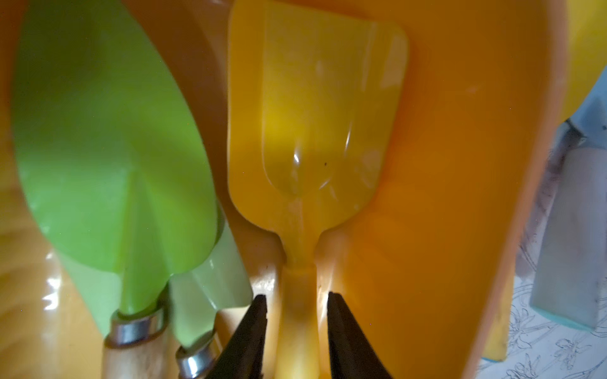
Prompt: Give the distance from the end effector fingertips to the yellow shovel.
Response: 9.7 cm

